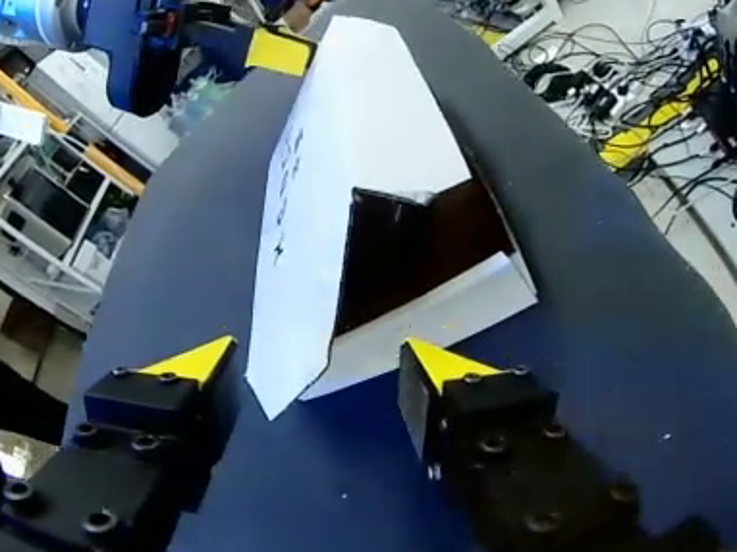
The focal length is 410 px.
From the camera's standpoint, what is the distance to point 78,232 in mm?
2605

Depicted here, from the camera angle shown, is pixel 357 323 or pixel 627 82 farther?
pixel 627 82

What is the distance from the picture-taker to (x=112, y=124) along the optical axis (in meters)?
3.282

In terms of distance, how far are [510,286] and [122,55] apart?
0.283 meters

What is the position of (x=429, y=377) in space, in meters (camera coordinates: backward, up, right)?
(-0.101, -0.026, 0.016)

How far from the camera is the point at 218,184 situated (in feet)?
1.579

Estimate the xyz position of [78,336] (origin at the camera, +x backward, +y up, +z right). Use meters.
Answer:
(-3.039, -0.697, -2.603)

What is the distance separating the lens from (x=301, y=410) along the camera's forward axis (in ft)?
0.735

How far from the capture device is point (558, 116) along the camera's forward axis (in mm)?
203

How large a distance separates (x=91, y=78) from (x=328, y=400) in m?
4.654

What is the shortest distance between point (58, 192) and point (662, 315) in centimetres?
366.0

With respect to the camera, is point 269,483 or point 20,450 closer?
point 269,483

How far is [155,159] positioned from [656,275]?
434.8 centimetres

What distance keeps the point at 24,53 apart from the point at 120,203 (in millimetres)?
2726

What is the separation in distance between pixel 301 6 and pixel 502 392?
4.369 meters

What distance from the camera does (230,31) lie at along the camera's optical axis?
0.663 ft

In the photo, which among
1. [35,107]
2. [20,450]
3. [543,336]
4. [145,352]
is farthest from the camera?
[20,450]

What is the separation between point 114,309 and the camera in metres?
0.519

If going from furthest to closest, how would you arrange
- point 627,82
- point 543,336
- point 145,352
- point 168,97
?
point 627,82, point 145,352, point 168,97, point 543,336

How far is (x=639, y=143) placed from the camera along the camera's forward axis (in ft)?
2.832

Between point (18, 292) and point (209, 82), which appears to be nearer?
point (18, 292)

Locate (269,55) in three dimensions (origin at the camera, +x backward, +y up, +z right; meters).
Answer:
(-0.216, 0.133, -0.059)

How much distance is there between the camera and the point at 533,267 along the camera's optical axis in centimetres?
17.8
